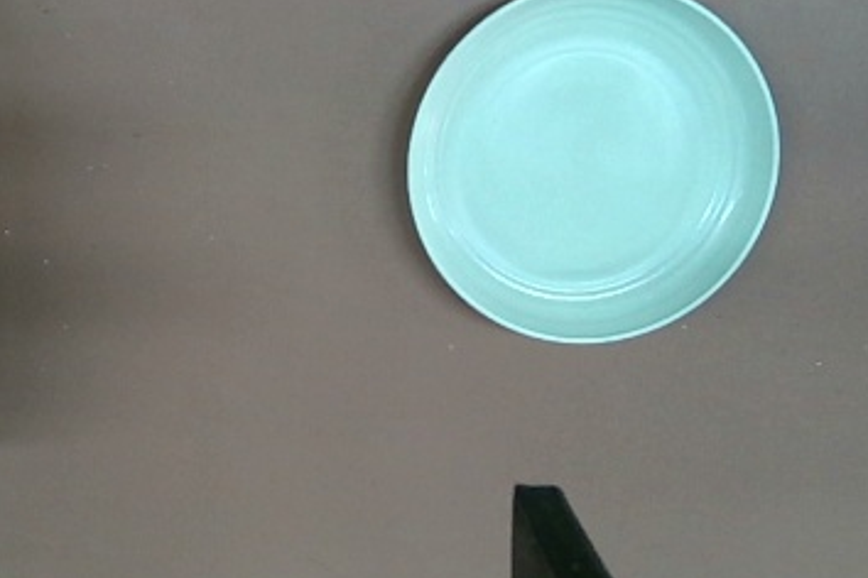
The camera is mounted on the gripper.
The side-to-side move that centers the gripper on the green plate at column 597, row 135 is 17.3 cm to the right.
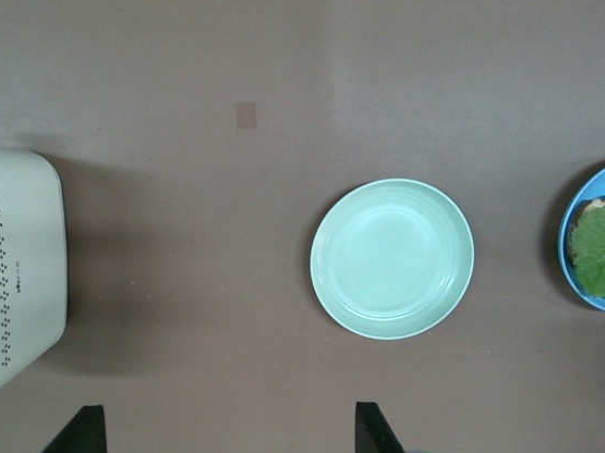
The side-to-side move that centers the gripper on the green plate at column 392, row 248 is 17.5 cm to the right.
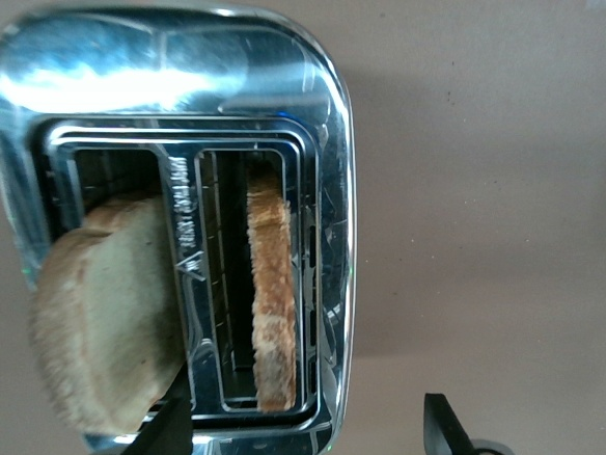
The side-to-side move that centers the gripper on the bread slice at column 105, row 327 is 8.2 cm to the left.
